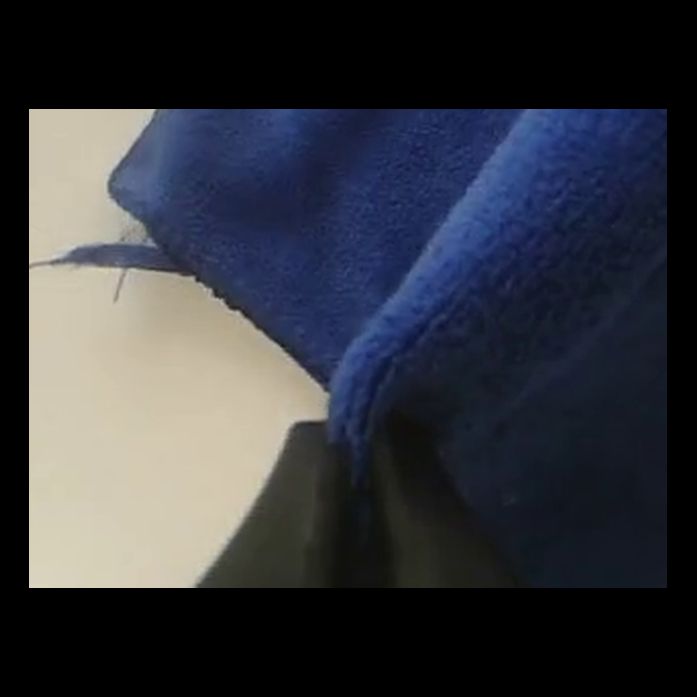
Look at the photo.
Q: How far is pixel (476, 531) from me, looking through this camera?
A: Roughly 9.3 centimeters
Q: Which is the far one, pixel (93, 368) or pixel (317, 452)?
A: Pixel (93, 368)
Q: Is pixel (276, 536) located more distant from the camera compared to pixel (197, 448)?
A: No
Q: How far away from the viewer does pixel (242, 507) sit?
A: Roughly 27.1 centimeters
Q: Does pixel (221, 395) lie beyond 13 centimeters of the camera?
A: Yes
